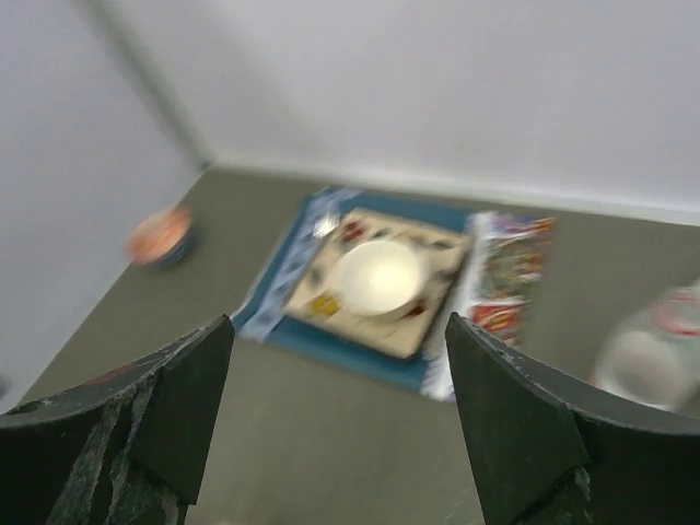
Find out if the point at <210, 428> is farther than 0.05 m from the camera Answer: yes
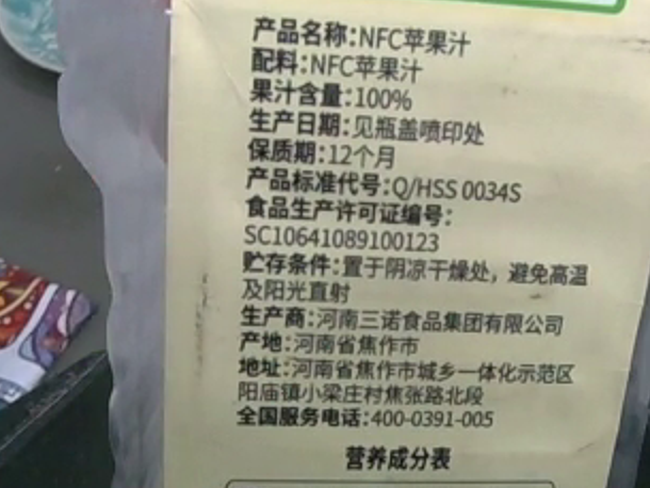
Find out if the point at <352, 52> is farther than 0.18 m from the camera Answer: no
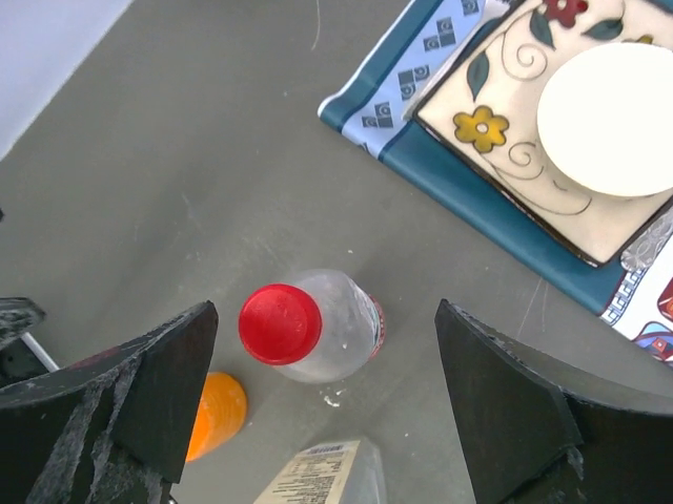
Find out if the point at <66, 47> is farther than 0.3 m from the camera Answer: yes
